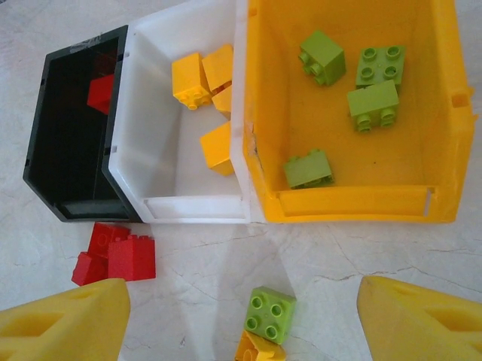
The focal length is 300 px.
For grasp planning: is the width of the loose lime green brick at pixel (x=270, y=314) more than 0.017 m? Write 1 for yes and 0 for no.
1

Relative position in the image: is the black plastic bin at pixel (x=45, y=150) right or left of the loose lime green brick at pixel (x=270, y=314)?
left

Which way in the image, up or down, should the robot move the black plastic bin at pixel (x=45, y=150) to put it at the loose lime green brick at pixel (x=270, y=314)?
down

